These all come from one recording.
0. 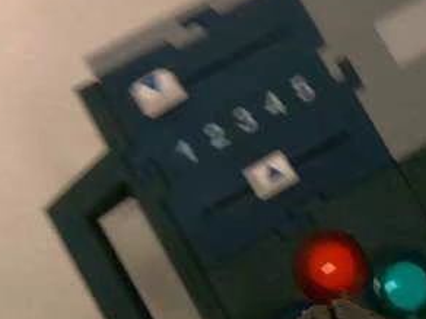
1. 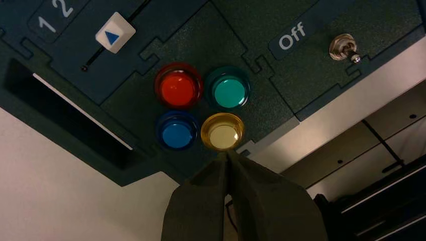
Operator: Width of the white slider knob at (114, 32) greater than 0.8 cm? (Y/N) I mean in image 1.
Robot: Y
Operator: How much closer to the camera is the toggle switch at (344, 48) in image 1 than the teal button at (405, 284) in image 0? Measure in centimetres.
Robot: 13.8 cm
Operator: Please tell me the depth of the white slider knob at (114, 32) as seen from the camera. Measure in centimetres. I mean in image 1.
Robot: 11.5 cm
